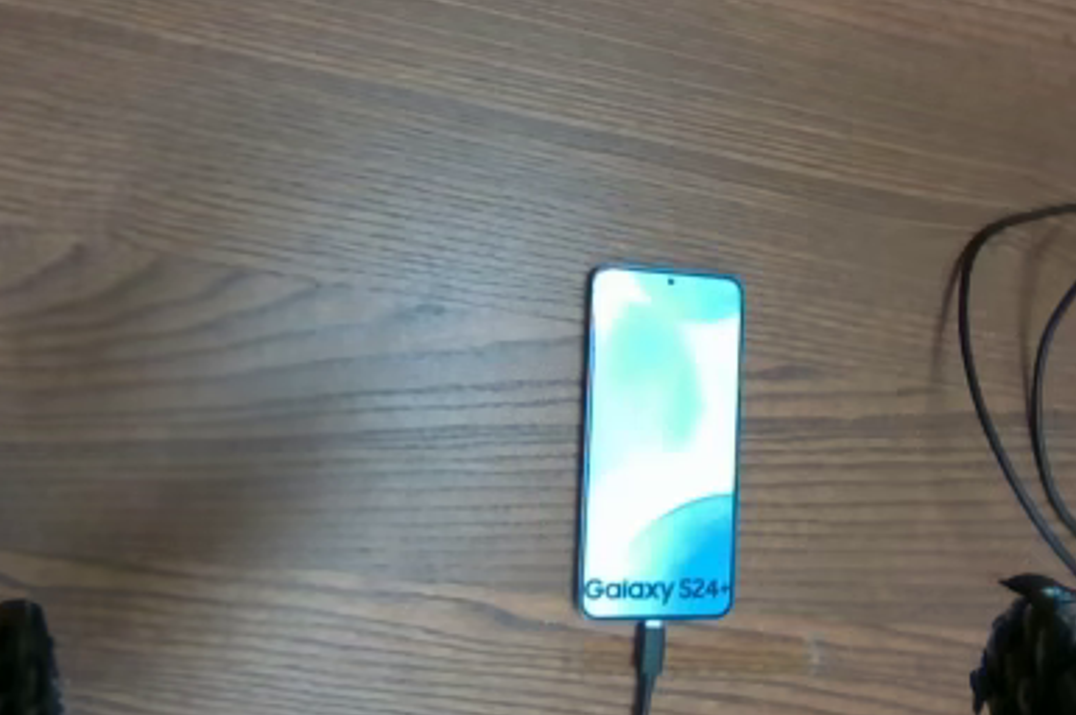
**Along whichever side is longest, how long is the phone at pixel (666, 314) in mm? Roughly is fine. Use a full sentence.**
At full length, the phone at pixel (666, 314) measures close to 156 millimetres.

